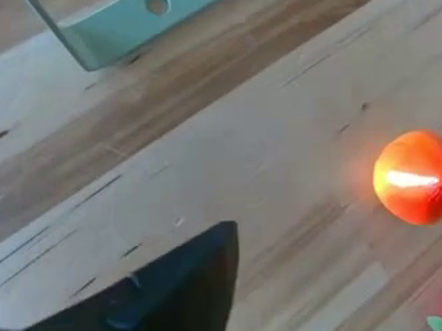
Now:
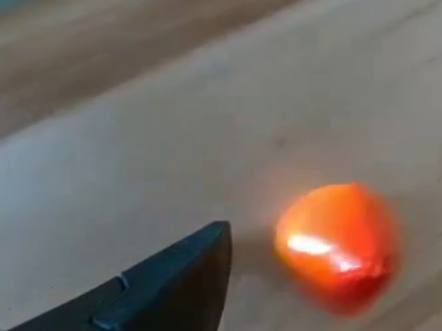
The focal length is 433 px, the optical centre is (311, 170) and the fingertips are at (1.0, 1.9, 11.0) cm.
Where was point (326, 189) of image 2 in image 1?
[404, 136]
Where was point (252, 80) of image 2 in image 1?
[338, 65]
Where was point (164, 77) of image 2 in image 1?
[280, 69]
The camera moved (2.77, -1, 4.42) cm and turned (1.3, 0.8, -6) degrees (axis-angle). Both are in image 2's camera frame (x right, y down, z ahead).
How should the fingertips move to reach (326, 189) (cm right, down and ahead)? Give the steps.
Match in image 1: (404, 136)
Lens distortion: small
With the camera's turn undone = (404, 136) rotated by (-1.3, -0.8, 6) degrees = (400, 155)
Shift in x = 400 − 326 = 74 px
Pixels from centre = 400 − 311 = 89 px
Depth = (focal length × move right − pixels from centre × move ahead) ÷ shift = (433 × 2.77 − 89 × 4.42) ÷ 74 = (1199.41 − 393.38) ÷ 74 = 806.03 ÷ 74 = 10.9 cm
Right of the camera = (x − centre x) × depth ÷ focal length = (326 − 311) × 10.9 ÷ 433 = 0.4 cm
Down from the camera = (y − centre y) × depth ÷ focal length = (189 − 170) × 10.9 ÷ 433 = 0.5 cm
From the fingertips = (right, down, depth) − fingertips = (0.4, 0.5, 10.9) − (1.0, 1.9, 11.0) = (-0.6, -1.4, -0.1) cm
Between the fingers? maybe
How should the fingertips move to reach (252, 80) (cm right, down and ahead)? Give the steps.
Match in image 1: (338, 65)
Lens distortion: small
With the camera's turn undone = (338, 65) rotated by (-1.3, -0.8, 6) degrees = (342, 78)
Shift in x = 342 − 252 = 90 px
Pixels from centre = 342 − 311 = 31 px
Depth = (focal length × move right − pixels from centre × move ahead) ÷ shift = (433 × 2.77 − 31 × 4.42) ÷ 90 = (1199.41 − 137.02) ÷ 90 = 1062.39 ÷ 90 = 11.8 cm
Right of the camera = (x − centre x) × depth ÷ focal length = (252 − 311) × 11.8 ÷ 433 = -1.6 cm
Down from the camera = (y − centre y) × depth ÷ focal length = (80 − 170) × 11.8 ÷ 433 = -2.5 cm
From the fingertips = (right, down, depth) − fingertips = (-1.6, -2.5, 11.8) − (1.0, 1.9, 11.0) = (-2.6, -4.4, 0.8) cm
Between the fingers? no
